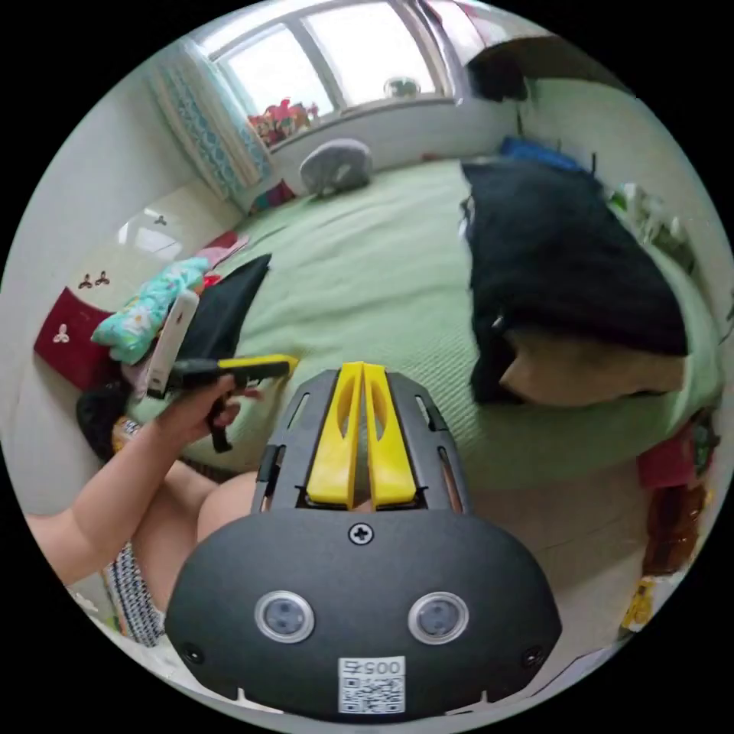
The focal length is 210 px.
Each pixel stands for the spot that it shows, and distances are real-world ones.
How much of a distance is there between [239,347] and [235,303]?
0.323ft

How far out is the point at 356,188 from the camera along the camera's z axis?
762 mm

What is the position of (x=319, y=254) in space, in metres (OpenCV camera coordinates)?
(-0.110, -0.259, 0.427)

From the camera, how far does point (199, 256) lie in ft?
2.46

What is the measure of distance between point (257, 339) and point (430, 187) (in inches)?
26.70

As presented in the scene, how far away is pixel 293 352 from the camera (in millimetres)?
303

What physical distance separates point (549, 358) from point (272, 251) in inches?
27.59

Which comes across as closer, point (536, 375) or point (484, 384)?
point (536, 375)

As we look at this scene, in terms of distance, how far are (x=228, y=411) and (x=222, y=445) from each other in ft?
0.15

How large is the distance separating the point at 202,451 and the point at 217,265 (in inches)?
34.37

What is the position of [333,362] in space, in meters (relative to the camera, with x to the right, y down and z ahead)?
(-0.043, -0.010, 0.261)

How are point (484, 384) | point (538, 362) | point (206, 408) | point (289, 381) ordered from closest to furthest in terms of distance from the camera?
point (538, 362) < point (484, 384) < point (206, 408) < point (289, 381)

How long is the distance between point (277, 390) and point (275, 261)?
39.7 centimetres

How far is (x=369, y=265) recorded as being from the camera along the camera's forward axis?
34.4cm

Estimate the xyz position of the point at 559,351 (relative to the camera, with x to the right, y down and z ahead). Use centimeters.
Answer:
(13.3, -1.4, 11.3)

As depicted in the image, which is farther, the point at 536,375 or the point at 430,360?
the point at 430,360

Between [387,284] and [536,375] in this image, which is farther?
[387,284]

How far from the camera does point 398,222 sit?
401 mm

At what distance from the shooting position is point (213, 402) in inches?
8.21

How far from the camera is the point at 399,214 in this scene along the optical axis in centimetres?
42.1

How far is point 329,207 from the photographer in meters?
0.66

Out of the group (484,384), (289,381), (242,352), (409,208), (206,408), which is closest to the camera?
(484,384)

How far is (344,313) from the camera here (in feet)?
0.99
